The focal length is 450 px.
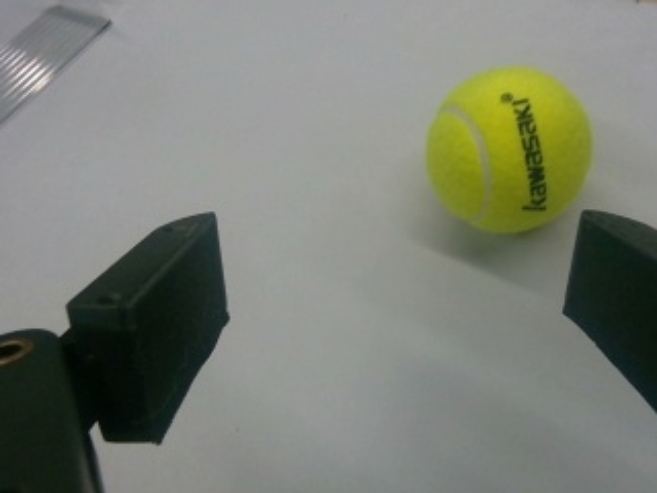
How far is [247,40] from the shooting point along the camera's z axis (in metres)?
0.34

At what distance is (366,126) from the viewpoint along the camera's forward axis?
10.19 inches

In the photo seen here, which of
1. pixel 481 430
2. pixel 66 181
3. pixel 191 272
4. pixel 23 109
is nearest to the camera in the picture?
pixel 191 272

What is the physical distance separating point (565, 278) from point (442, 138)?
0.08 meters

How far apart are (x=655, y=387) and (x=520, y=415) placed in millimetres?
101

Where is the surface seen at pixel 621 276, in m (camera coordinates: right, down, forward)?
(0.055, 0.006, 0.079)

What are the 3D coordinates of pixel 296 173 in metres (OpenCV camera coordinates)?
(-0.017, -0.041, 0.257)

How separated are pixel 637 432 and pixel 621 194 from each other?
0.339 feet

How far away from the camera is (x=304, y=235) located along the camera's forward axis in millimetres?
234

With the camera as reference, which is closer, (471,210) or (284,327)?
(471,210)

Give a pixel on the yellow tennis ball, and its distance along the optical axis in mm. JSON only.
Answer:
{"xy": [506, 150], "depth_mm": 153}

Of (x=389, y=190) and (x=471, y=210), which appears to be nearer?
(x=471, y=210)

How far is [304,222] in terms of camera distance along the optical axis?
23.8 centimetres

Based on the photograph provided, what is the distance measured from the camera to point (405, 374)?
0.603 feet

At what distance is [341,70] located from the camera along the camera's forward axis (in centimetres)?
28.9

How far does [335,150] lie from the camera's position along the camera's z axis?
0.840 feet

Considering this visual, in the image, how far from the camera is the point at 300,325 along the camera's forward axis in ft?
0.69

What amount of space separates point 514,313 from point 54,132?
34.3cm
